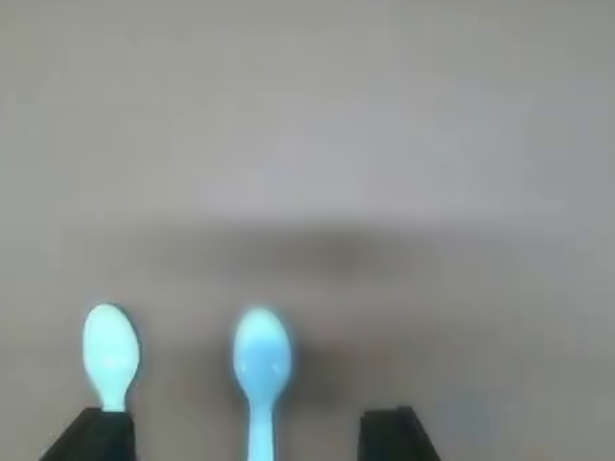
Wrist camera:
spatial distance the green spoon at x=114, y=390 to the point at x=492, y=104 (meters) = 0.27
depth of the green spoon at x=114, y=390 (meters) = 0.31
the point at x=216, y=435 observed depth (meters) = 0.31
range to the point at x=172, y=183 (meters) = 0.31
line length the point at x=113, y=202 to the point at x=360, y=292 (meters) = 0.15
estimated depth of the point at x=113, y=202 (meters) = 0.31
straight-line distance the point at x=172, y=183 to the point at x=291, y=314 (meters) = 0.10
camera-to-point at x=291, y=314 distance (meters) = 0.31
